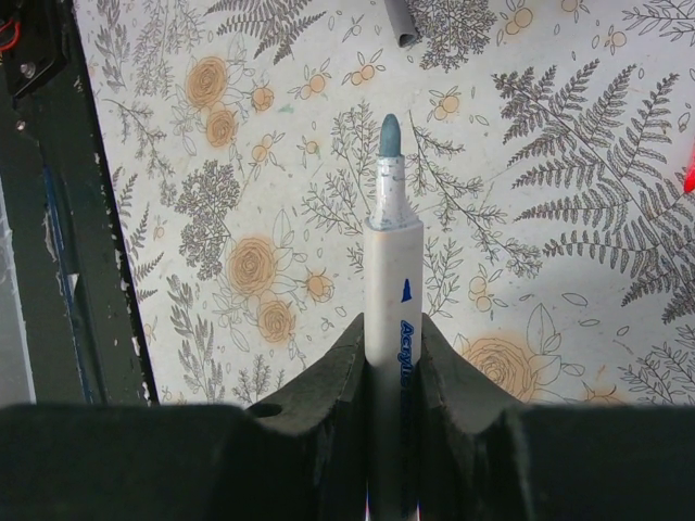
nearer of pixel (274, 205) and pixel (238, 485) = pixel (238, 485)
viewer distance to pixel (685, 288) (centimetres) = 20.0
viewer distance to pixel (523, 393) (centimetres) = 23.0
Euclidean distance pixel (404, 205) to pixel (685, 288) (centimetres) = 18.5
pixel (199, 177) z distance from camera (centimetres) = 35.3
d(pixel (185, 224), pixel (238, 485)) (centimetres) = 34.0
